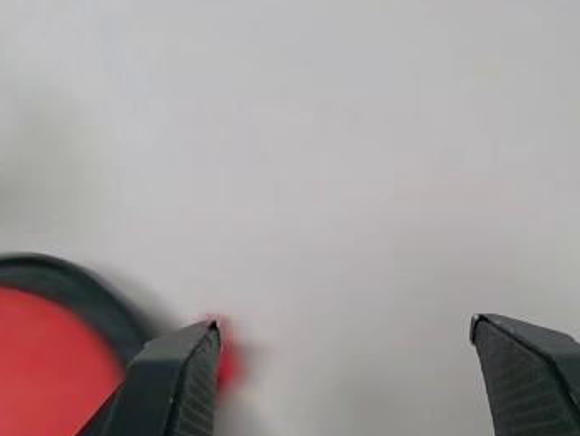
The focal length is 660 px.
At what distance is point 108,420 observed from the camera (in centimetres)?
7.0

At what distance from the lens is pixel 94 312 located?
0.658 feet

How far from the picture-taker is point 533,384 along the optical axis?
7.9 centimetres

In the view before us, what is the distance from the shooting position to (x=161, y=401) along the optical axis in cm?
7.1

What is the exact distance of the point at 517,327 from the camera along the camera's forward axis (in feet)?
0.301

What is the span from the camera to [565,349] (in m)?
0.079

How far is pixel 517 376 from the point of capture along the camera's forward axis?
86mm

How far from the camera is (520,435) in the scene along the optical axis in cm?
8.4

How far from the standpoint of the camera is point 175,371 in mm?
76
